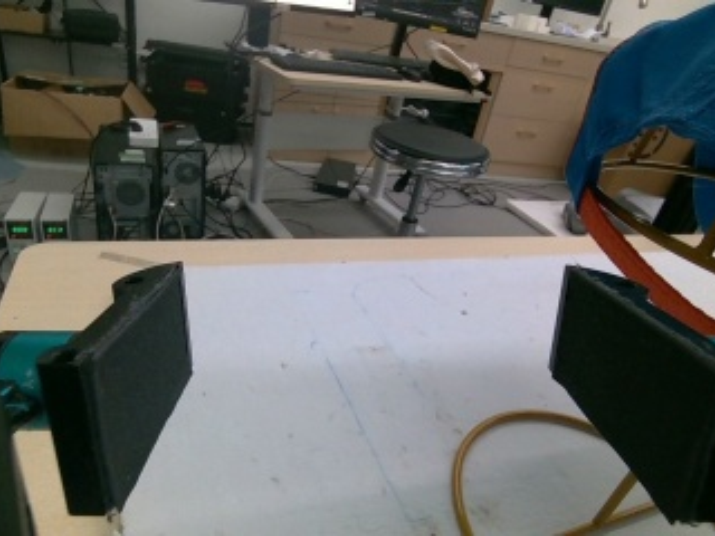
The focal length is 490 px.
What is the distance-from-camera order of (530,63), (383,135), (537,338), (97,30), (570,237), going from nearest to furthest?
(537,338), (570,237), (383,135), (97,30), (530,63)

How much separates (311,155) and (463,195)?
2.851ft

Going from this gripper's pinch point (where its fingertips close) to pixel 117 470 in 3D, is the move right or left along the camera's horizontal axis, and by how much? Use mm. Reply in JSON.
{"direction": "left", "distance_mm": 36}

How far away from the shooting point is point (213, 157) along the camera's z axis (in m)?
2.526

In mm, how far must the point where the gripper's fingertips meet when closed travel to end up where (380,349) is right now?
268

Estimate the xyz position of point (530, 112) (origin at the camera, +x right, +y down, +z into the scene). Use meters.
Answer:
(1.020, -0.920, 2.940)

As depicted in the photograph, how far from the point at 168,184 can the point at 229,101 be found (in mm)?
1191

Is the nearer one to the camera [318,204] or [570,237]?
[570,237]

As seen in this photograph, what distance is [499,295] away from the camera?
0.482 meters

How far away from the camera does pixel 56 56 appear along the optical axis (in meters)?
2.627

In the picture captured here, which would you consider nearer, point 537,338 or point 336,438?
point 336,438

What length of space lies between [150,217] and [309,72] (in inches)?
26.39

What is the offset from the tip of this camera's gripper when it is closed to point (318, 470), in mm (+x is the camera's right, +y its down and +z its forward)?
(-24, 106, 157)

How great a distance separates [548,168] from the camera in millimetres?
3185

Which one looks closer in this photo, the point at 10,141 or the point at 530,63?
the point at 10,141

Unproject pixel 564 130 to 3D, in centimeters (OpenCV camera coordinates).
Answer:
(126.5, -84.5, 306.4)

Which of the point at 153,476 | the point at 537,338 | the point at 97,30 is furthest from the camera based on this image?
the point at 97,30

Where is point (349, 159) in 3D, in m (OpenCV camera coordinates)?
(-0.048, -0.607, 2.723)

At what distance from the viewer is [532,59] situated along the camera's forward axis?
108.73 inches

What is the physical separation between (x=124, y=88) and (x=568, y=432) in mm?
2674

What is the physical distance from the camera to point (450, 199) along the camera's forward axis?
103.95 inches

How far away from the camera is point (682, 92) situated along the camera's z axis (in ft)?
0.465

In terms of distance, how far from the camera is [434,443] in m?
0.304

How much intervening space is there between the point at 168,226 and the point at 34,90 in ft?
3.643

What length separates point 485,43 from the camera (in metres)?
2.642

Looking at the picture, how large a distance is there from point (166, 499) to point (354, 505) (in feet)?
0.317

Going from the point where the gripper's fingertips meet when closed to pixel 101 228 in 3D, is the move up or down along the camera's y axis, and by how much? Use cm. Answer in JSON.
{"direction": "up", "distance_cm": 12.7}
